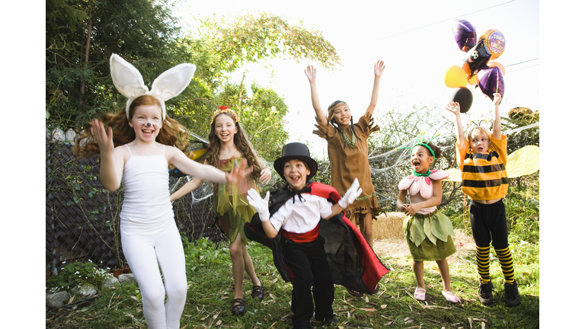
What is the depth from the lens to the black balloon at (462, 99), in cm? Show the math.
Edge pixels: (462, 86), (462, 113)
Physical size across the view ≈ 27.6 cm
Size in the image = 113 − 86 = 27 px
Focal length ≈ 330 px
Distance from the camera = focal length × physical size / size in the image = 330 × 27.6 / 27 = 337.3 cm
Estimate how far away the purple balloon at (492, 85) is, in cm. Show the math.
Edge pixels: (492, 67), (492, 100)
Physical size across the view ≈ 36.6 cm
Size in the image = 100 − 67 = 33 px
Distance from the camera = focal length × physical size / size in the image = 330 × 36.6 / 33 = 366.0 cm
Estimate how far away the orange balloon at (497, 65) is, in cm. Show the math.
Edge pixels: (488, 62), (505, 72)
Physical size across the view ≈ 22.6 cm
Size in the image = √((505 − 488)² + (72 − 62)²) = 20 px
Distance from the camera = focal length × physical size / size in the image = 330 × 22.6 / 20 = 372.9 cm
